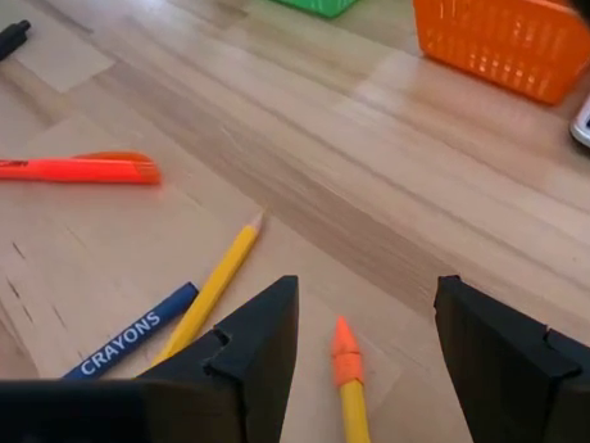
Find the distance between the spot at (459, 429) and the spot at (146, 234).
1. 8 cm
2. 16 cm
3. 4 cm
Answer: 2
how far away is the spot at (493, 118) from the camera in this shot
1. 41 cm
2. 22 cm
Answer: 2
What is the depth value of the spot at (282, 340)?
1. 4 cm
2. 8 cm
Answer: 2
